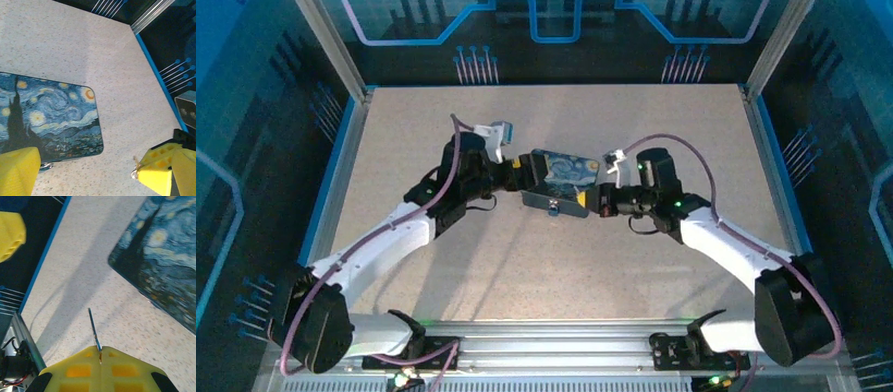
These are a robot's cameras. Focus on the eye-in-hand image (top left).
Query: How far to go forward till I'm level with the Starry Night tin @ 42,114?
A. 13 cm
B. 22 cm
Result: A
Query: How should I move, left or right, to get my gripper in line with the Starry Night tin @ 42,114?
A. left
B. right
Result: A
